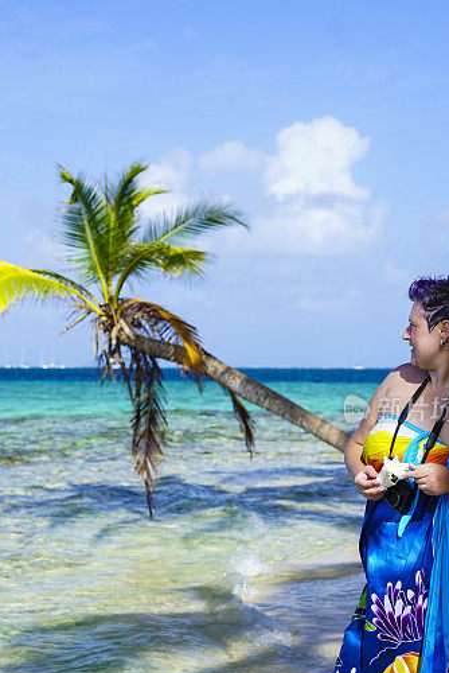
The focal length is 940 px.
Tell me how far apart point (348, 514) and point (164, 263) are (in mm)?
4906

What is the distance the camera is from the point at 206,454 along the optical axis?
76.8 feet

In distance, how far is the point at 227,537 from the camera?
36.8 feet

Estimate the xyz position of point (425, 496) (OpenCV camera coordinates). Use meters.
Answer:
(0.56, 0.45, 2.60)

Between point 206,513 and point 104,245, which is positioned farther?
point 206,513

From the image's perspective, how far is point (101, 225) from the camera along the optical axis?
438 inches

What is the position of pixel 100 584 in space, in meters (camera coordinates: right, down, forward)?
(-1.15, 2.30, 8.52)

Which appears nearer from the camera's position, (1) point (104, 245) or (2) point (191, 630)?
(2) point (191, 630)

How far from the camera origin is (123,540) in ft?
36.6

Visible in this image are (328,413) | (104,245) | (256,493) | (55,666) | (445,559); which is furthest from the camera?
(328,413)

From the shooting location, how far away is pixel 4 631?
676cm

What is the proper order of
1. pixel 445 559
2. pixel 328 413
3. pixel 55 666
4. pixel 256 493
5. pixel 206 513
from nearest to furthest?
pixel 445 559, pixel 55 666, pixel 206 513, pixel 256 493, pixel 328 413

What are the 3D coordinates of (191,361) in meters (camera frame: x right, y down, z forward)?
(-0.35, 0.27, 10.03)

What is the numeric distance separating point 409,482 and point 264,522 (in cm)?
1021

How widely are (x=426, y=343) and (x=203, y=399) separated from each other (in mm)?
55081

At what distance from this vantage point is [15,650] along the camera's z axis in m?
6.28

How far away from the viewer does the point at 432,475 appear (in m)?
2.46

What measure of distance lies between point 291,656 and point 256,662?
0.81ft

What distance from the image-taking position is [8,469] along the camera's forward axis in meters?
19.1

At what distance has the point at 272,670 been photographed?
5710 millimetres

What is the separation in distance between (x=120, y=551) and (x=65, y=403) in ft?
130

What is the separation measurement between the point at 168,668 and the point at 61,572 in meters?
3.54

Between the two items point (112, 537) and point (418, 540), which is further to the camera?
point (112, 537)
